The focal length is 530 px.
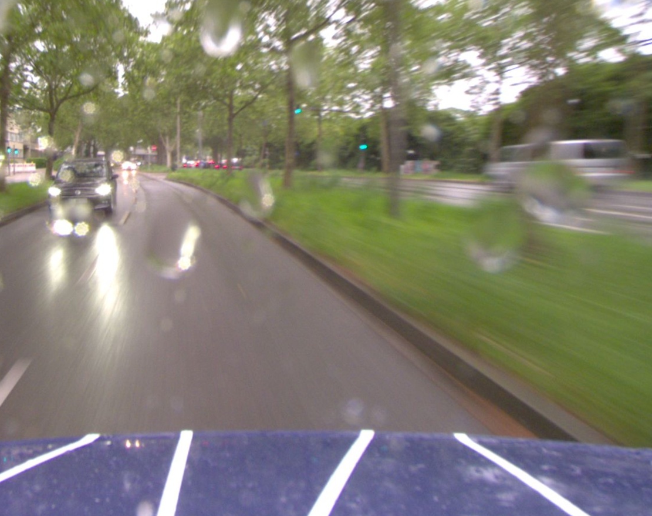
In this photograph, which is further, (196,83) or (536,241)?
(196,83)

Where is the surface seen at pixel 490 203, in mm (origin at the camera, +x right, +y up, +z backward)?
(3183, 1193, -12262)

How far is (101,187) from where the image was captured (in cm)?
1346

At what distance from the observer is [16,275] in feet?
23.4

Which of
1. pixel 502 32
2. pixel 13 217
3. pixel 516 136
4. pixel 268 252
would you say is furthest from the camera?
pixel 516 136

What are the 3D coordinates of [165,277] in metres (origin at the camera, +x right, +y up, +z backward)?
(-2.23, -0.30, -7.17)

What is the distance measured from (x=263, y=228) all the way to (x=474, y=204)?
13.1 ft

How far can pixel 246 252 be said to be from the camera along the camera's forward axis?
881 centimetres

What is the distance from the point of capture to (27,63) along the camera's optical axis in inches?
964

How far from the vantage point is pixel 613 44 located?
81.5ft

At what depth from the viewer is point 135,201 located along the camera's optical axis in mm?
18929

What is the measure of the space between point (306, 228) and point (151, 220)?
18.6 feet

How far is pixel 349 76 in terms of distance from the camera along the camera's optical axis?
4155 cm

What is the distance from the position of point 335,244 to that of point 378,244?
0.76 metres

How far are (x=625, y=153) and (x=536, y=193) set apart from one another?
13.8 metres

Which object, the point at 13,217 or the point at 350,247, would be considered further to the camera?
the point at 13,217

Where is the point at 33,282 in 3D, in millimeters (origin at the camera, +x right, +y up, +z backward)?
(-4034, -413, -6788)

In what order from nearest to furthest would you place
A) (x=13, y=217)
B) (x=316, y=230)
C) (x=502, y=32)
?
1. (x=316, y=230)
2. (x=13, y=217)
3. (x=502, y=32)

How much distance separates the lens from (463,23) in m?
27.9

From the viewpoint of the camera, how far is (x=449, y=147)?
4868 centimetres

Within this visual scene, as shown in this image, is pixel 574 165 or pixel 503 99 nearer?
pixel 574 165

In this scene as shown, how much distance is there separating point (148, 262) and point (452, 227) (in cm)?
543

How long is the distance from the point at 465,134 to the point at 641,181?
2743cm
